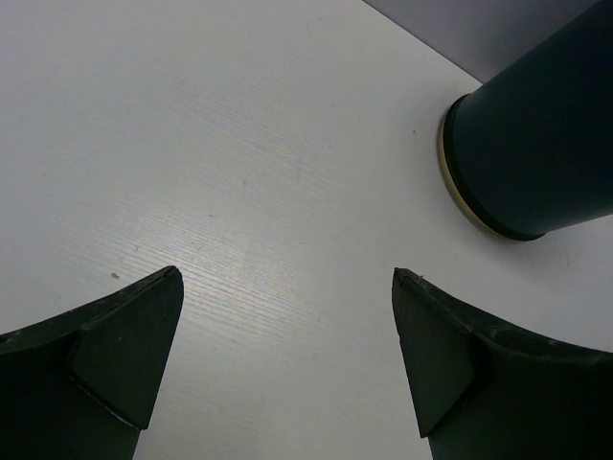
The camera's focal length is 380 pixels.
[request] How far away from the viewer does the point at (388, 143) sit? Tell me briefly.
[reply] Somewhere near 48.8 cm.
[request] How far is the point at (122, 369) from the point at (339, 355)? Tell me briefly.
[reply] Best guess: 30.9 cm.
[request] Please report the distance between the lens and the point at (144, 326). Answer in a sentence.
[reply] The point at (144, 326) sits about 11.4 cm away.
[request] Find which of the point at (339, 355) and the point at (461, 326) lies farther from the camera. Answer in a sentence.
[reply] That's the point at (339, 355).
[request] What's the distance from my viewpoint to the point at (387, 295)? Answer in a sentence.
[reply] It's about 42.5 cm away.
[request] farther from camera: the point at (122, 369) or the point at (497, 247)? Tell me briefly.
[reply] Looks like the point at (497, 247).
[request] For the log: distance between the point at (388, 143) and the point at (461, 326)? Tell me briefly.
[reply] 43.3 cm or so.
